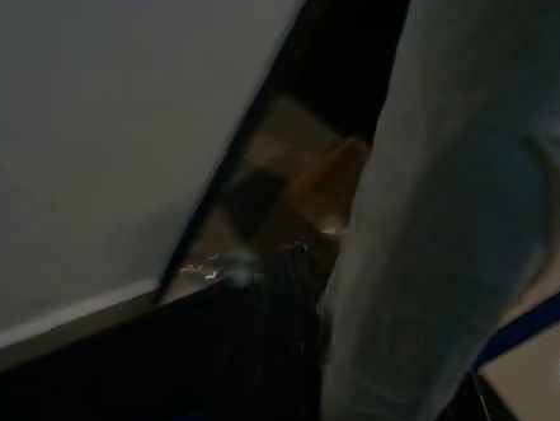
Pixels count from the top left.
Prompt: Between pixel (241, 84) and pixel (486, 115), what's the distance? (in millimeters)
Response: about 484 mm

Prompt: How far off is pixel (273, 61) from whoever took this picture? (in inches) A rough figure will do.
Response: about 21 in

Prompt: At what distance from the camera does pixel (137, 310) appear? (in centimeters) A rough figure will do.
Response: about 83 cm

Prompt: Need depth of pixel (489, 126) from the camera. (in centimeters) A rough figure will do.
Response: about 6 cm

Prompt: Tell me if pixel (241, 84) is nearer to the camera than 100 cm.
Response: yes

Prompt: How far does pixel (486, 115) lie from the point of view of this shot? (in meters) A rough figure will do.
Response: about 0.06 m

